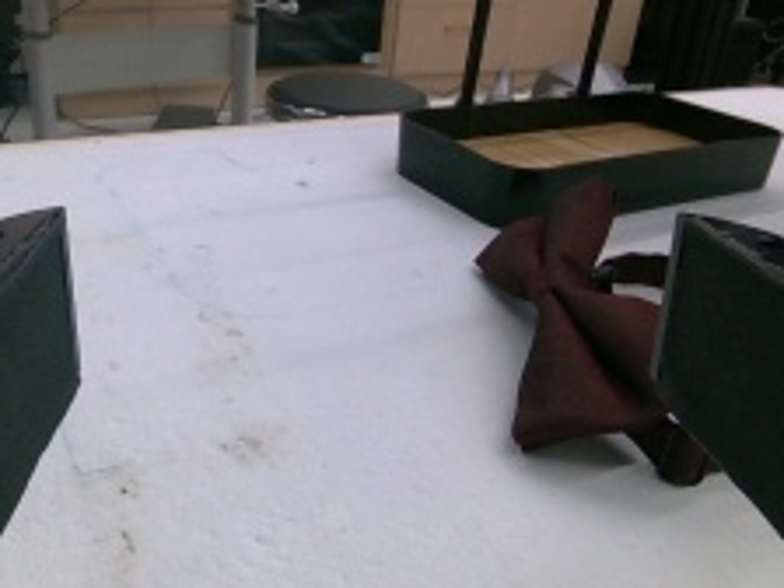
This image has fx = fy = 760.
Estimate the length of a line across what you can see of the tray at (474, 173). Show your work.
True size ≈ 20.1 cm
Edges: (400, 172), (777, 143)
Size in pixels = √((777 - 400)² + (172 - 143)²) = 378 px
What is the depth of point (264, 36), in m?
2.848
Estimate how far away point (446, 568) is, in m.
0.167
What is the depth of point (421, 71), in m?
3.070
